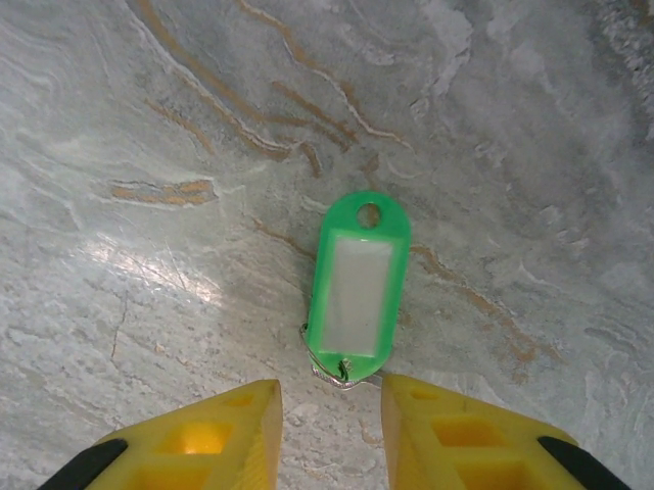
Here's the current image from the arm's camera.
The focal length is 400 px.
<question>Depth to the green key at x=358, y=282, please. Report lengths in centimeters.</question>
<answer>about 10cm</answer>
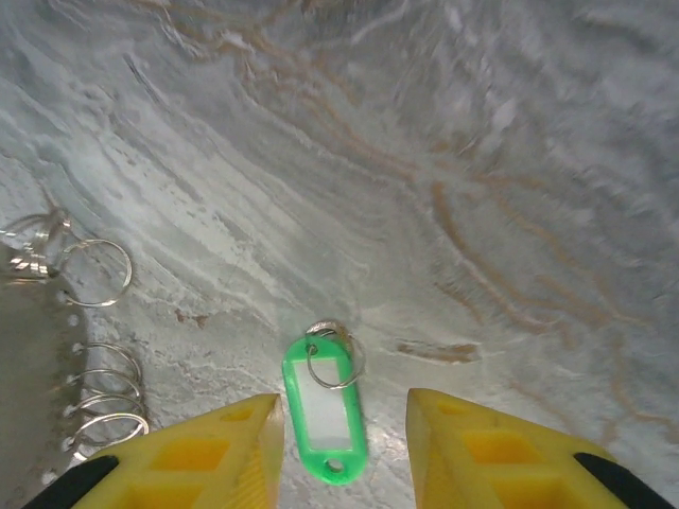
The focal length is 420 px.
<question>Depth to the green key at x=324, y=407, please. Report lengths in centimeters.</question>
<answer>about 13cm</answer>
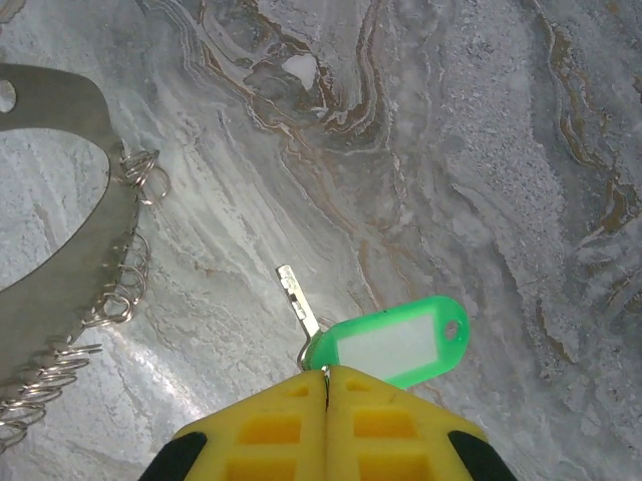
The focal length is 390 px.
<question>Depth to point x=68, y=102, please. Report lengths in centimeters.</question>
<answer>about 22cm</answer>
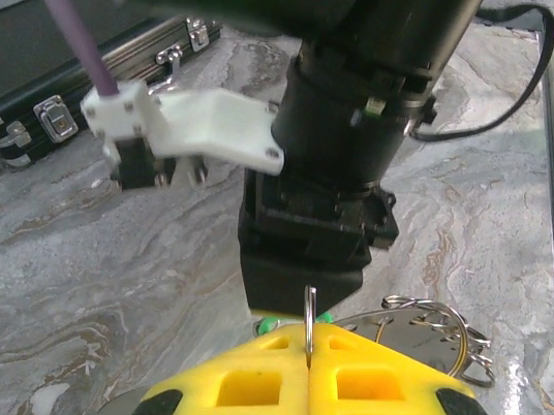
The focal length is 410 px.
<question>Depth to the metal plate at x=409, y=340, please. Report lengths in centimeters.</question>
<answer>about 26cm</answer>
